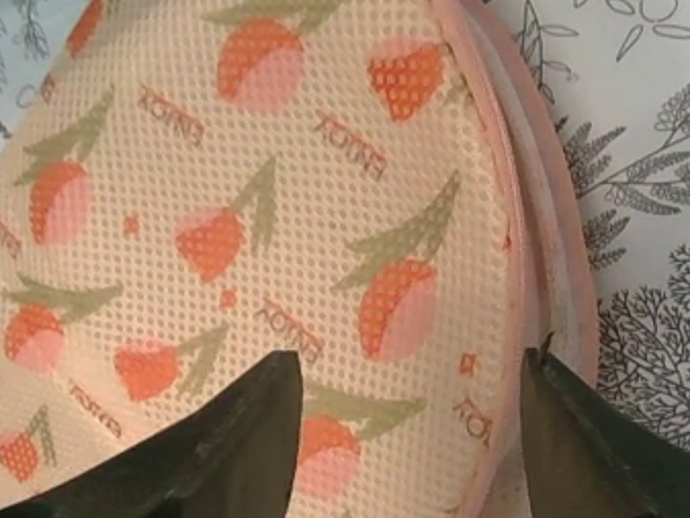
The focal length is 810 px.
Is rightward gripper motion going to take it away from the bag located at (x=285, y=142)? Yes.
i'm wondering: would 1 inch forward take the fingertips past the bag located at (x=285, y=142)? No.
